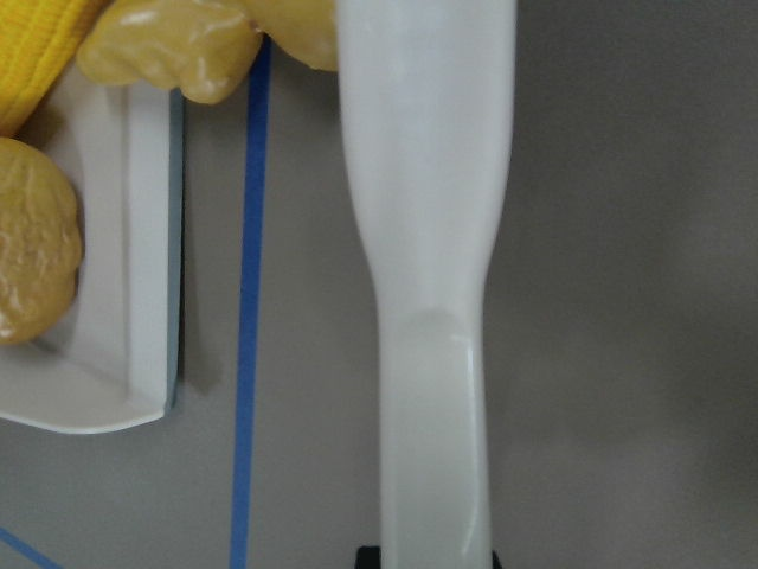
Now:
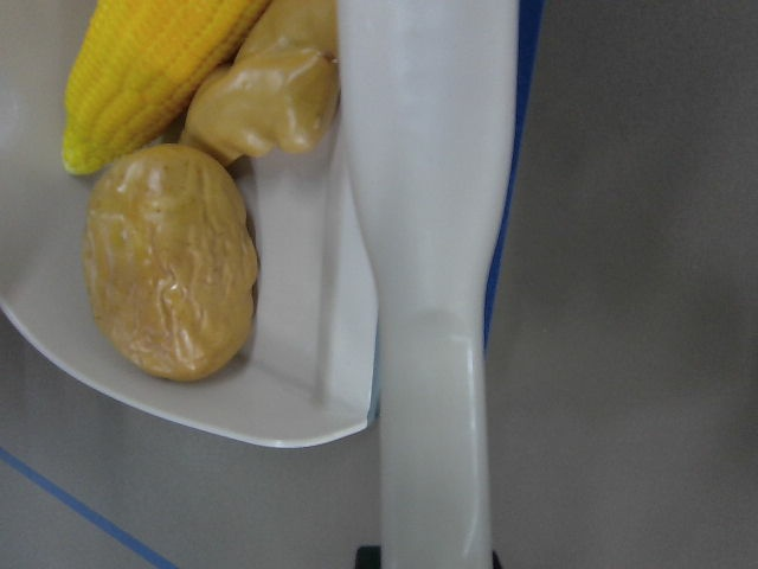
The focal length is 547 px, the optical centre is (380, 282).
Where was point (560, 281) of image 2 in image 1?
[299, 255]
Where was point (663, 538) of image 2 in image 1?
hidden
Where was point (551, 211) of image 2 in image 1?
[287, 197]
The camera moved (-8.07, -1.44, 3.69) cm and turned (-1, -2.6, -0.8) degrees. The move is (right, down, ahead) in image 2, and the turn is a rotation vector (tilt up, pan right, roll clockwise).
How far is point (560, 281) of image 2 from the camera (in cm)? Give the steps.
In image 1: (299, 255)
Lens distortion: small
Without the rotation = (299, 255) rotated by (1, 2.6, 0.8) degrees = (325, 245)
Shift in x = 325 - 560 = -235 px
Pixels from centre = 325 - 380 = -55 px
Depth = (focal length × move right - pixels from centre × move ahead) / shift = (547 × (-8.07) - (-55) × 3.69) / (-235) = (-4414.29 - (-202.95)) / (-235) = -4211.34 / (-235) = 17.9 cm
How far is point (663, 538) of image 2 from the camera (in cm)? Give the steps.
In image 1: hidden, so can't triangulate
Estimated depth ≈ 17.7 cm
